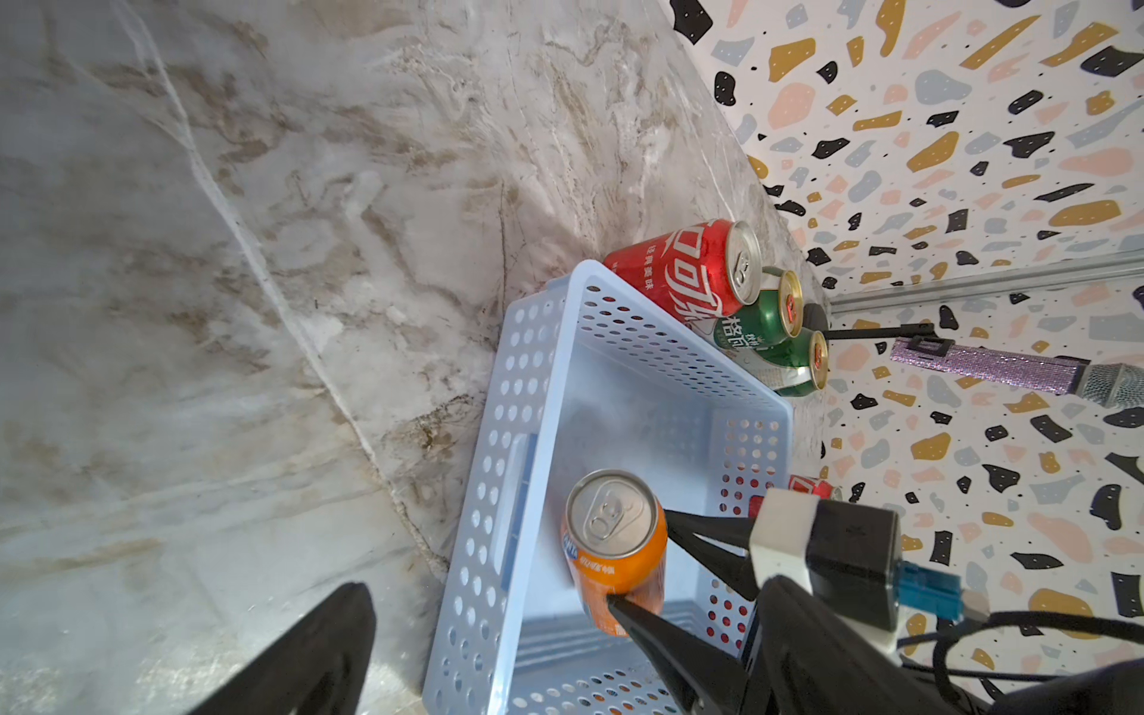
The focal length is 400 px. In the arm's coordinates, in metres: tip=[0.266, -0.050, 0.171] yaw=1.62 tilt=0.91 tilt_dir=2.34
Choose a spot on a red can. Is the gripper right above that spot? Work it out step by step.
Red can: at (697, 269)
Where the gripper would land: (354, 495)
Gap right in the image ≈ 0.175 m
Gap up in the image ≈ 0.128 m
Image right, in the arm's axes = (cos(yaw), sin(yaw)) = (cos(1.62), sin(1.62)) = (-0.049, 0.999)
Image up, in the arm's axes = (-sin(yaw), cos(yaw)) = (-0.999, -0.049)
Move = gap right × image right + gap up × image up = 0.175 × (-0.049, 0.999) + 0.128 × (-0.999, -0.049) = (-0.136, 0.169) m
New position = tip + move = (0.266, -0.050) + (-0.136, 0.169) = (0.130, 0.119) m
Length of the move = √((-0.136)² + 0.169²) = 0.217 m
Lined up (within 0.02 m)? 0.217 ≥ 0.02, so no
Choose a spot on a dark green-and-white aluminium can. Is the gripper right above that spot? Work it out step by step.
Dark green-and-white aluminium can: at (764, 323)
Where the gripper would land: (354, 495)
Gap right in the image ≈ 0.268 m
Gap up in the image ≈ 0.105 m
Image right, in the arm's axes = (cos(yaw), sin(yaw)) = (cos(1.62), sin(1.62)) = (-0.049, 0.999)
Image up, in the arm's axes = (-sin(yaw), cos(yaw)) = (-0.999, -0.049)
Move = gap right × image right + gap up × image up = 0.268 × (-0.049, 0.999) + 0.105 × (-0.999, -0.049) = (-0.118, 0.263) m
New position = tip + move = (0.266, -0.050) + (-0.118, 0.263) = (0.148, 0.213) m
Length of the move = √((-0.118)² + 0.263²) = 0.288 m
Lined up (within 0.02 m)? 0.288 ≥ 0.02, so no
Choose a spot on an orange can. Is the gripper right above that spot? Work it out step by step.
Orange can: at (614, 534)
Where the gripper would land: (354, 495)
Gap right in the image ≈ 0.121 m
Gap up in the image ≈ -0.028 m
Image right, in the arm's axes = (cos(yaw), sin(yaw)) = (cos(1.62), sin(1.62)) = (-0.049, 0.999)
Image up, in the arm's axes = (-sin(yaw), cos(yaw)) = (-0.999, -0.049)
Move = gap right × image right + gap up × image up = 0.121 × (-0.049, 0.999) + (-0.028) × (-0.999, -0.049) = (0.022, 0.122) m
New position = tip + move = (0.266, -0.050) + (0.022, 0.122) = (0.288, 0.072) m
Length of the move = √(0.022² + 0.122²) = 0.124 m
Lined up (within 0.02 m)? 0.124 ≥ 0.02, so no
